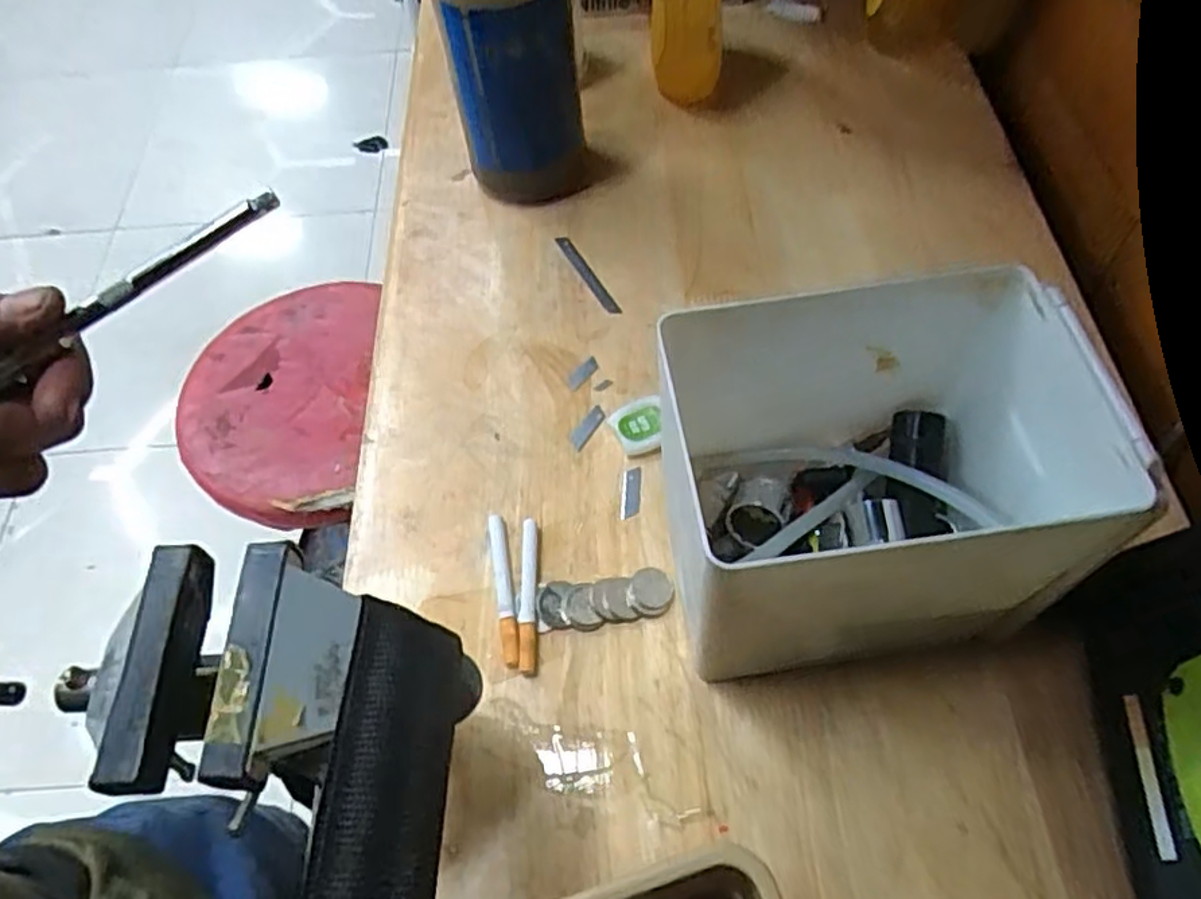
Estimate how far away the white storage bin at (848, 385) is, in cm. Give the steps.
Edges: (668, 535), (1154, 451)
Physical span ≈ 21.8 cm
Apparent span = √((1154 - 668)² + (535 - 451)²) = 493 px
Focal length ≈ 790 px
Depth = focal length · physical span / apparent span = 790 · 21.8 / 493 = 34.9 cm
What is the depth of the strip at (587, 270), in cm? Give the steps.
Edges: (559, 237), (616, 314)
Physical span ≈ 6.5 cm
Apparent span = √((616 - 559)² + (314 - 237)²) = 96 px
Depth = focal length · physical span / apparent span = 790 · 6.5 / 96 = 53.5 cm
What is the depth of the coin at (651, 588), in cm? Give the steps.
Edges: (651, 567), (651, 615)
Physical span ≈ 2.5 cm
Apparent span = 615 - 567 = 48 px
Depth = focal length · physical span / apparent span = 790 · 2.5 / 48 = 41.1 cm
